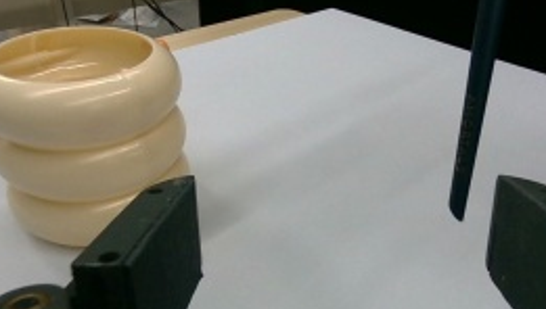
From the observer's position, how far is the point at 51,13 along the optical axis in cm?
173.8

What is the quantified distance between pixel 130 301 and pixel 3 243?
238mm

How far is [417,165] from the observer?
0.35m

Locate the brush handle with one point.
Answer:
[478, 88]

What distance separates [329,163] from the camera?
0.35 m

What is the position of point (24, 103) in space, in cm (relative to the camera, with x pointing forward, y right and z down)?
(21.5, -11.1, -2.3)

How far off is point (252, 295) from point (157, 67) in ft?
0.42

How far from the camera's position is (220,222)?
0.940 feet

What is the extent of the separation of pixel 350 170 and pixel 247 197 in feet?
0.27

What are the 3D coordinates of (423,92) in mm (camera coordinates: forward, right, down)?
(459, 156, -63)

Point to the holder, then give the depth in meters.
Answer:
(76,132), 0.219 meters

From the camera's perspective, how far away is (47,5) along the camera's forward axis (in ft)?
5.63

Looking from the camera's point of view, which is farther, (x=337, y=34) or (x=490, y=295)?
(x=337, y=34)

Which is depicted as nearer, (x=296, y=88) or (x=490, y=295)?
(x=490, y=295)

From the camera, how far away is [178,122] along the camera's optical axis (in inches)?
10.46

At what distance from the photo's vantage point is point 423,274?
25.3 cm

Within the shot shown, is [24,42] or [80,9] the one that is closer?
[24,42]

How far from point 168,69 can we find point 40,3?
171.4 centimetres

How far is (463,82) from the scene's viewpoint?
0.48 meters
